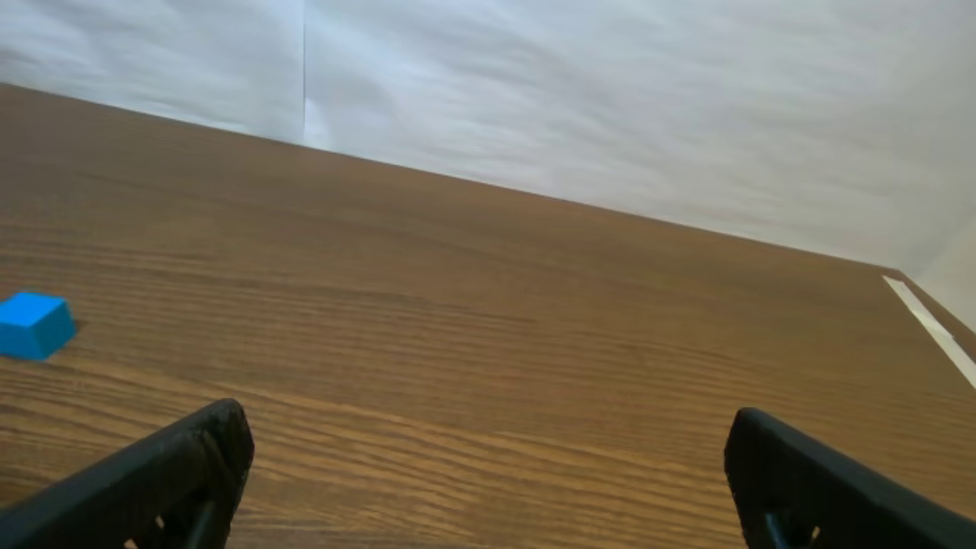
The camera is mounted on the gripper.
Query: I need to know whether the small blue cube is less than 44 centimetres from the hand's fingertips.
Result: yes
